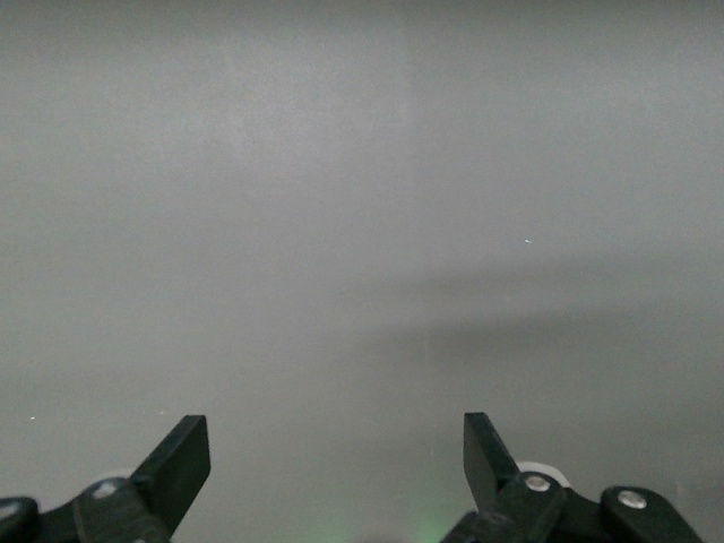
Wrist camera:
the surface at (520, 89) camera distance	516 mm
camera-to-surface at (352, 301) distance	574 mm
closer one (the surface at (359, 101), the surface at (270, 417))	the surface at (359, 101)
